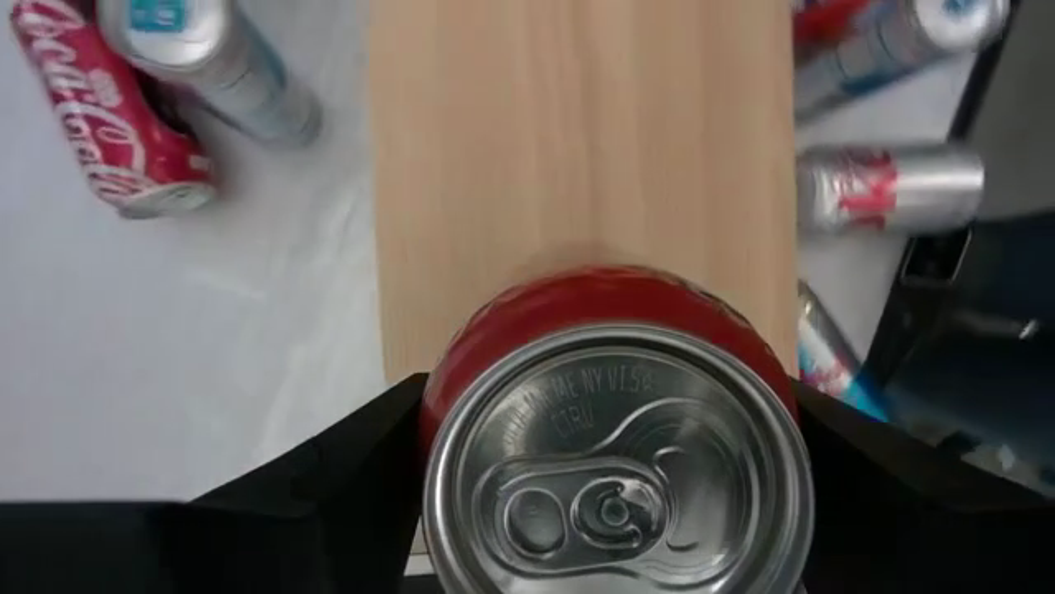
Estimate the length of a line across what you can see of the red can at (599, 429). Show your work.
Physical span: about 5.5 cm
Endpoints: (421, 429), (798, 429)
Span in the image = 798 - 421 = 377 px
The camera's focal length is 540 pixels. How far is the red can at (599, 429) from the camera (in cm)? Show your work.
Distance from the camera = focal length * physical span / span in the image = 540 * 5.5 / 377 = 7.9 cm
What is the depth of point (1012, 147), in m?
0.42
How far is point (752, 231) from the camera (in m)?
0.25
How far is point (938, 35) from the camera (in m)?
0.27
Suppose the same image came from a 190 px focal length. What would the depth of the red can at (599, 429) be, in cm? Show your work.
Distance from the camera = focal length * physical span / span in the image = 190 * 5.5 / 377 = 2.8 cm
